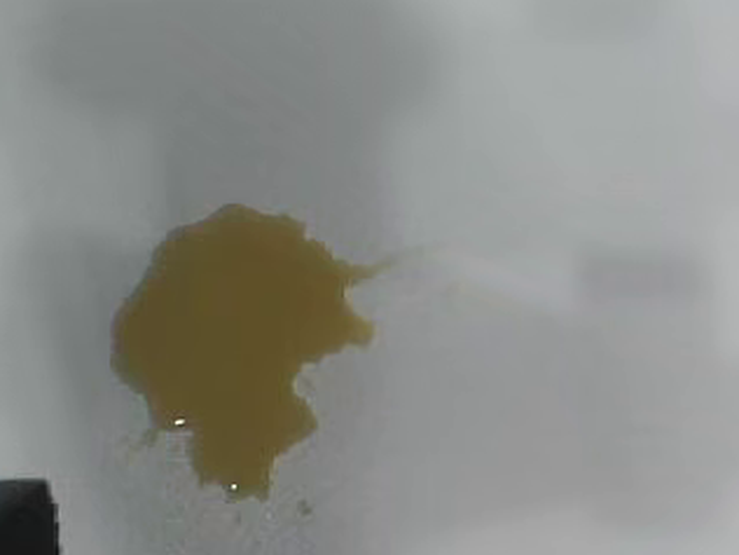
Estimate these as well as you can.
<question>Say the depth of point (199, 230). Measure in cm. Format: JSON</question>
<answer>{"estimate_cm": 28.6}</answer>
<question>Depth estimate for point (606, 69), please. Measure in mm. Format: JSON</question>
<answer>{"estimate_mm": 250}</answer>
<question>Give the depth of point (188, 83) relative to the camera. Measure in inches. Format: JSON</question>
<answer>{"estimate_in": 11.4}</answer>
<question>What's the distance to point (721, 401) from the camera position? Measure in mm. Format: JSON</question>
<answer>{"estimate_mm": 238}</answer>
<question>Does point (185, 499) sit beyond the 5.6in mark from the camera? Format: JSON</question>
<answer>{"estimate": true}</answer>
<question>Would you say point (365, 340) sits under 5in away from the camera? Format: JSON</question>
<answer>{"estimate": false}</answer>
